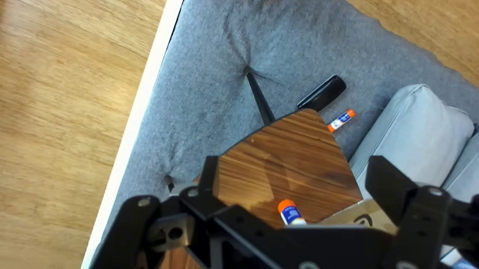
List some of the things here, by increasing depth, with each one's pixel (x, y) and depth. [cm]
orange glue stick: [290, 214], 39.2 cm
cardboard box: [367, 213], 42.0 cm
grey cushion: [424, 136], 79.6 cm
grey cushion: [201, 102], 85.1 cm
orange glue stick: [349, 114], 89.3 cm

